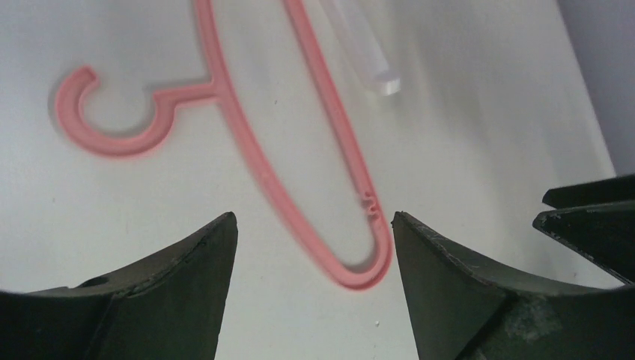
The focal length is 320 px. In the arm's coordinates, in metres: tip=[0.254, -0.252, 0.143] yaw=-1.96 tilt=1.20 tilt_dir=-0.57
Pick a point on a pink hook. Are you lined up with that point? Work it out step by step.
Pink hook: at (215, 90)
Going straight down, the gripper lands at: (248, 242)
Offset right in the picture ≈ -0.038 m
Offset up in the picture ≈ 0.132 m
Picture right, in the arm's axes = (cos(yaw), sin(yaw)) = (cos(-1.96), sin(-1.96)) = (-0.379, -0.925)
Picture up, in the arm's axes = (-sin(yaw), cos(yaw)) = (0.925, -0.379)
Move = offset right * picture right + offset up * picture up = -0.038 * (-0.379, -0.925) + 0.132 * (0.925, -0.379) = (0.137, -0.015) m
Goal = tip + move = (0.254, -0.252) + (0.137, -0.015) = (0.391, -0.267) m
Distance to move = sqrt(0.137^2 + (-0.015)^2) = 0.138 m
Lined up (within 0.02 m)? 0.138 >= 0.02, so no
